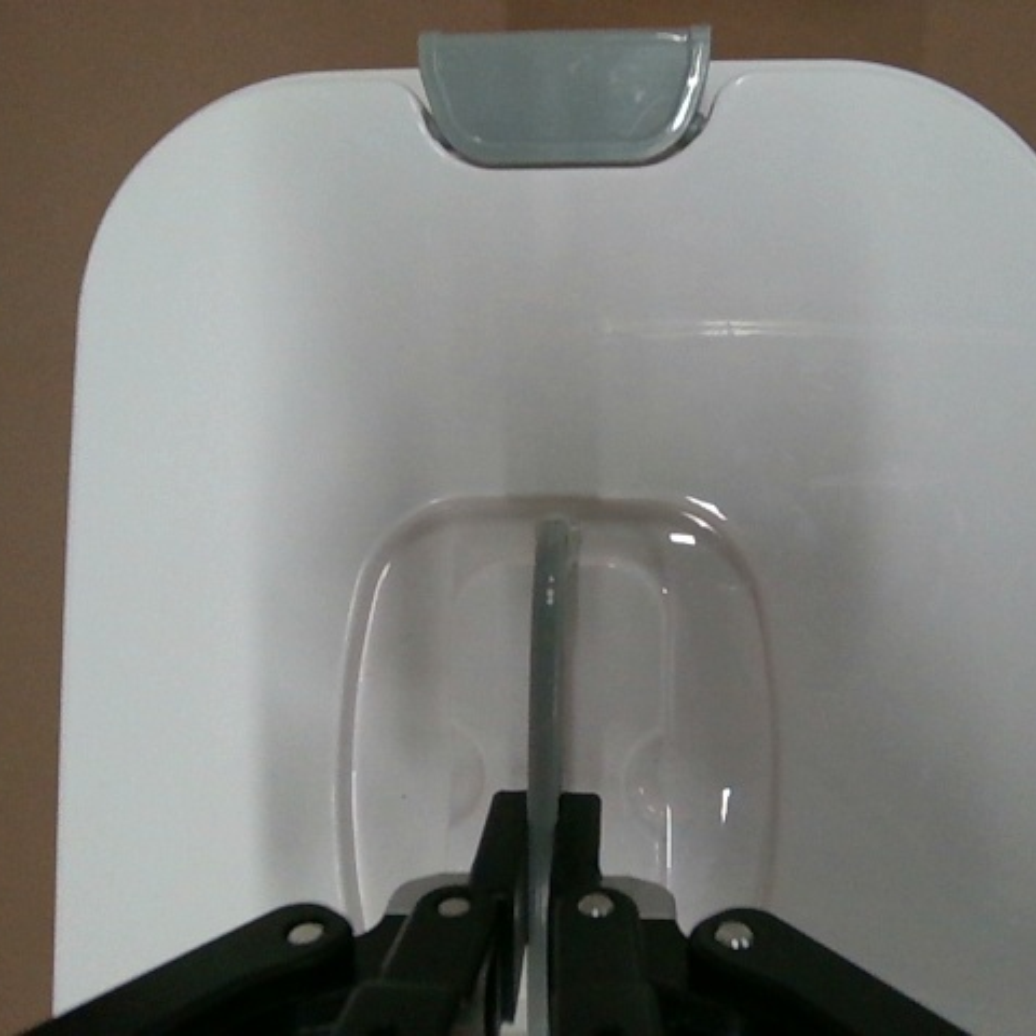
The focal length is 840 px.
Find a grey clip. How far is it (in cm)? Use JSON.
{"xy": [519, 98], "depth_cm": 17.9}
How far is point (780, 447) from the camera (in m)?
0.190
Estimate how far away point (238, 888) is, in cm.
18.2
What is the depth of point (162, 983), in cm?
9.9
